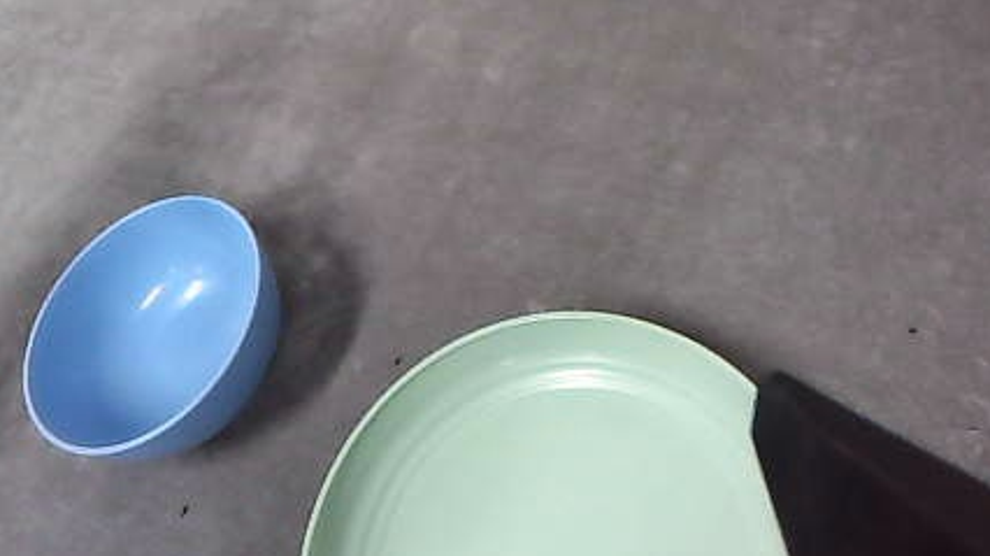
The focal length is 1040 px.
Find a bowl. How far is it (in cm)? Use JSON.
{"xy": [154, 326], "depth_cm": 55.8}
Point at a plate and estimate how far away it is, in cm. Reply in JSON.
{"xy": [561, 522], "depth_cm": 40.3}
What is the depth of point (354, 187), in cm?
56.4
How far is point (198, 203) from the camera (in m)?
0.535
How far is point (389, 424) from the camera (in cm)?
44.3
